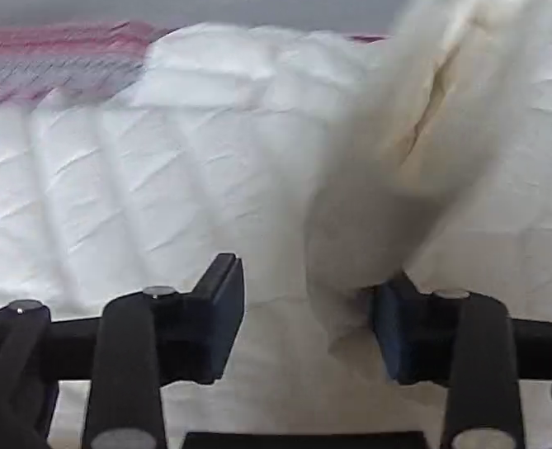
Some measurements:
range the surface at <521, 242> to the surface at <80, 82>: 0.339 m.
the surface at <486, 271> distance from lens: 0.208 m.
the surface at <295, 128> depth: 0.259 m.
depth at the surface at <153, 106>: 0.287 m.
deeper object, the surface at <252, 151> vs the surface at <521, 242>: The surface at <252, 151>.
